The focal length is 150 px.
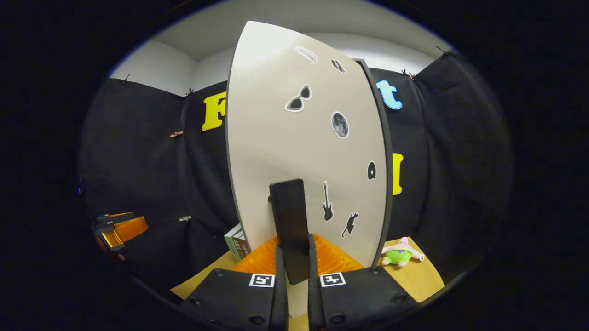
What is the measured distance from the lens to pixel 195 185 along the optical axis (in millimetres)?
888

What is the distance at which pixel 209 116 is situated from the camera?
86.9 centimetres

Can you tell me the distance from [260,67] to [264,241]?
240mm

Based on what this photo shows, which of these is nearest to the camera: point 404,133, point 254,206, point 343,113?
point 254,206

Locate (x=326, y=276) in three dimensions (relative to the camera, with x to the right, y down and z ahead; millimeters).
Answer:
(20, 78, 69)

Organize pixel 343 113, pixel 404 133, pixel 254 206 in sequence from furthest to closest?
1. pixel 404 133
2. pixel 343 113
3. pixel 254 206

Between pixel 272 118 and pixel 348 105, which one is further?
pixel 348 105

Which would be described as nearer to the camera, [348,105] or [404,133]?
[348,105]

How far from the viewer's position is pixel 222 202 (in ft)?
3.03

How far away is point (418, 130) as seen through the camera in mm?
839

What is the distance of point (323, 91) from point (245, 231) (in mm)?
255

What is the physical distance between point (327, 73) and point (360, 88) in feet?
0.42

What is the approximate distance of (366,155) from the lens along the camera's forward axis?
28.8 cm

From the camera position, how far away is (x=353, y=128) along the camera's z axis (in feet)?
0.86

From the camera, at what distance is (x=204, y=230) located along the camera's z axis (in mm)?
909

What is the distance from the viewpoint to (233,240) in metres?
0.53

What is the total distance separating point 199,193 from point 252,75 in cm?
104.5

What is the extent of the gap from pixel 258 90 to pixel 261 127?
52mm

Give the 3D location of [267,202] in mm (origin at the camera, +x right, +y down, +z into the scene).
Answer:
(-30, 42, 153)

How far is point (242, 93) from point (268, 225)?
169mm

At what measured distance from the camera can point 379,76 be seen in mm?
833

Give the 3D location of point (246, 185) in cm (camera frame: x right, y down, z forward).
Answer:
(-4.9, 1.9, 14.0)
